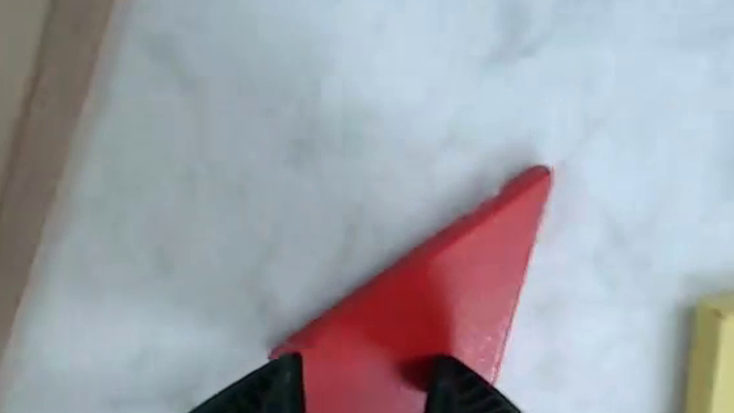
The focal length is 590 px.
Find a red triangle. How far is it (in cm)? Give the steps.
Pixel: (439, 327)
Opposite edges: (321, 315), (500, 368)
Size in pixels = √((500 - 321)² + (368 - 315)²) = 187 px
Physical size ≈ 4.3 cm
Depth = focal length × physical size / size in pixels = 590 × 4.3 / 187 = 13.6 cm
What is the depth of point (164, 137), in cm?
12.3
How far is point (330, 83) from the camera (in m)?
0.119
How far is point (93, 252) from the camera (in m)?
0.131
